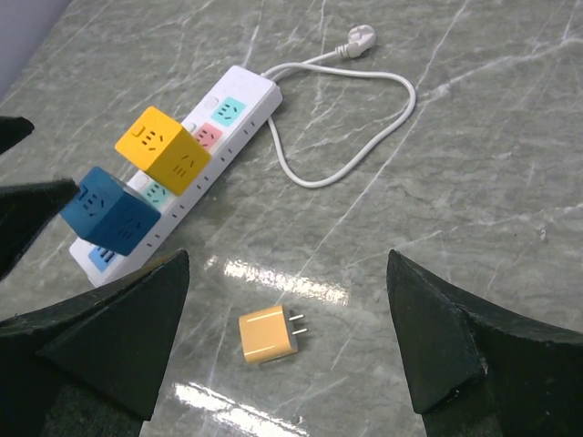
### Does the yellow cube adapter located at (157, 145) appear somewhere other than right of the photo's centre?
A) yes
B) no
A

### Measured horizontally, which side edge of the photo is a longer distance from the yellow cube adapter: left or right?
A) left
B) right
B

